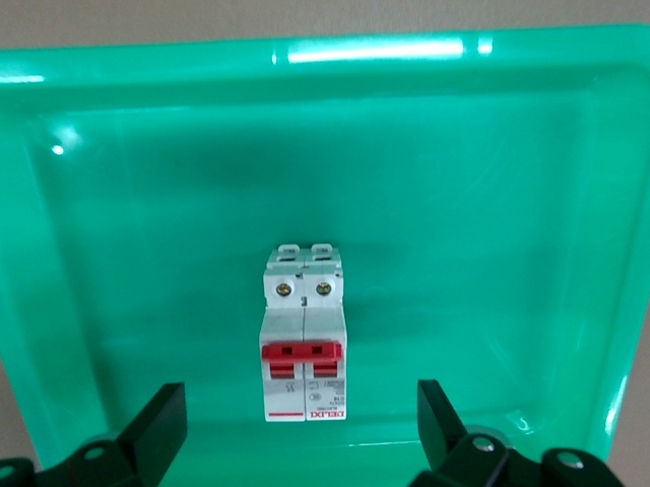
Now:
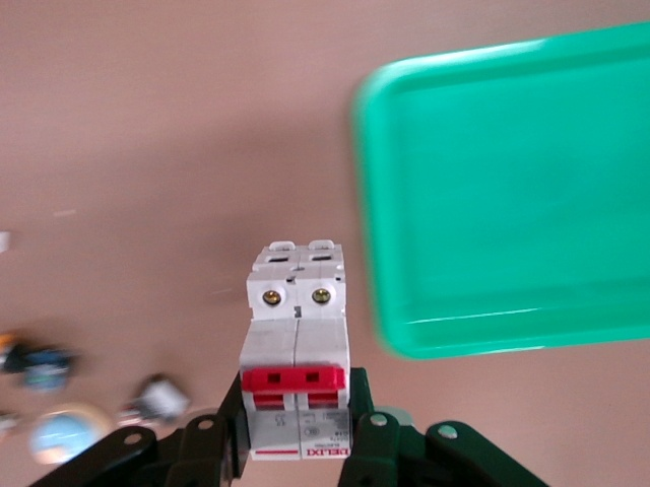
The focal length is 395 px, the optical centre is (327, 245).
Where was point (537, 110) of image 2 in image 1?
[266, 163]
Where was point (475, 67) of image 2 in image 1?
[134, 86]
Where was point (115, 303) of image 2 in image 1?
out of view
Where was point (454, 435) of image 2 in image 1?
on the gripper
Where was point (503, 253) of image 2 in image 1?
[245, 370]
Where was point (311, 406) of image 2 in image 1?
moved
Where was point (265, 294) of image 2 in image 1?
moved
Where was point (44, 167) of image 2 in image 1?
out of view
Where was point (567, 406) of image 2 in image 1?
out of view
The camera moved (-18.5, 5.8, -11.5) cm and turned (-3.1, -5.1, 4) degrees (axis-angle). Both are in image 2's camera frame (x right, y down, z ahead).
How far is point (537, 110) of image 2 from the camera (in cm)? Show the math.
In image 1: (266, 163)
Lens distortion: small
Corrected for the turn = (266, 163) rotated by (3.1, 5.1, -4) degrees = (295, 145)
Disparity in x = 295 - 537 = -242 px
Pixels from centre = 295 - 327 = -32 px
Depth = (focal length * move right - pixels from centre * move ahead) / disparity = (395 * (-18.5) - (-32) * (-11.5)) / (-242) = (-7307.5 - 368) / (-242) = -7675.5 / (-242) = 31.7 cm
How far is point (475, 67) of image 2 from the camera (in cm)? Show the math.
In image 1: (134, 86)
Lens distortion: small
Corrected for the turn = (134, 86) rotated by (3.1, 5.1, -4) degrees = (161, 80)
Disparity in x = 161 - 475 = -314 px
Pixels from centre = 161 - 327 = -166 px
Depth = (focal length * move right - pixels from centre * move ahead) / disparity = (395 * (-18.5) - (-166) * (-11.5)) / (-314) = (-7307.5 - 1909) / (-314) = -9216.5 / (-314) = 29.4 cm
